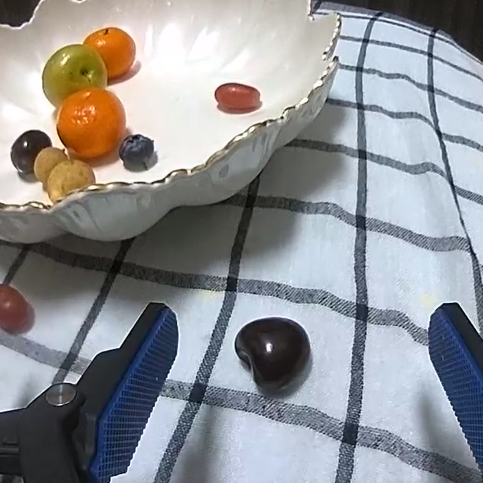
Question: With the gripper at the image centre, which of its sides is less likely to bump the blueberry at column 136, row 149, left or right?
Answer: right

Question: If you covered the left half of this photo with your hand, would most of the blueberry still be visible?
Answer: no

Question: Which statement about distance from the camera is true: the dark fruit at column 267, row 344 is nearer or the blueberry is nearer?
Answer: the dark fruit is nearer

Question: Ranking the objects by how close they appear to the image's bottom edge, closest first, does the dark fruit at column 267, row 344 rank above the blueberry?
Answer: yes

